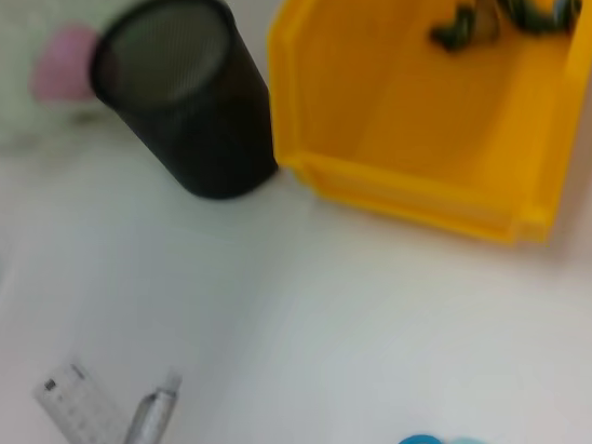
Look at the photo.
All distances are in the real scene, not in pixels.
As the crow flies, the spot at pixel (x=108, y=179) to the spot at pixel (x=324, y=284) is 17.8 centimetres.
As the crow flies, the spot at pixel (x=482, y=129) to the spot at pixel (x=526, y=70) is 4.9 centimetres.
As the crow flies, the spot at pixel (x=460, y=40) to the spot at pixel (x=111, y=436) is 30.9 centimetres.
The depth of the spot at pixel (x=324, y=284) is 36.6 centimetres.
The spot at pixel (x=460, y=40) is at a depth of 40.9 centimetres.
Seen from the camera, the spot at pixel (x=108, y=179) lies at a depth of 44.9 centimetres.
Ranking the spot at pixel (x=280, y=422) and the spot at pixel (x=526, y=70) by depth, the farther comes out as the spot at pixel (x=526, y=70).
